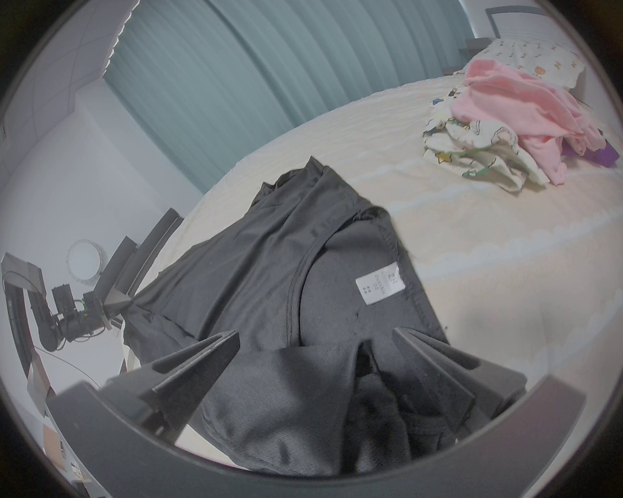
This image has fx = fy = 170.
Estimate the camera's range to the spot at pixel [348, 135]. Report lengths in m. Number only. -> 0.358
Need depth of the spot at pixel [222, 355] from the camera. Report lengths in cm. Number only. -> 6.8
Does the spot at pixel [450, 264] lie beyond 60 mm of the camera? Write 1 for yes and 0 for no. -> 1
